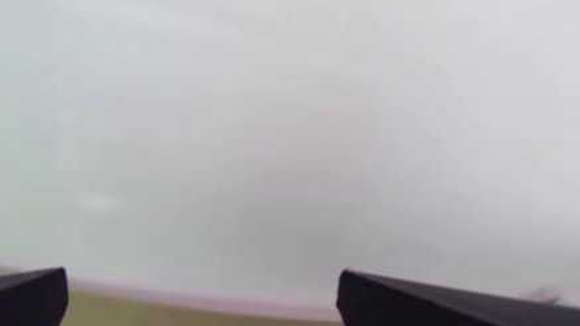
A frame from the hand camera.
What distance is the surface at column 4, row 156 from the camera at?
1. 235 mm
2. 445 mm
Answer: 1
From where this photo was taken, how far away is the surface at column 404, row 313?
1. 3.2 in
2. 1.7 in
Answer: 1
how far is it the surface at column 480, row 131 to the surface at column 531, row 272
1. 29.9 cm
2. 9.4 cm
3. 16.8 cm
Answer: 1
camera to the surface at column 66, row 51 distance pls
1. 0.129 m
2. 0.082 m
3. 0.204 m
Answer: 3
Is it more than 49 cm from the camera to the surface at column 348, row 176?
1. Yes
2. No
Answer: 2
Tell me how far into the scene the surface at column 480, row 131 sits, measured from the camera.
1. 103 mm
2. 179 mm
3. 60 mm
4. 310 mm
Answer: 4
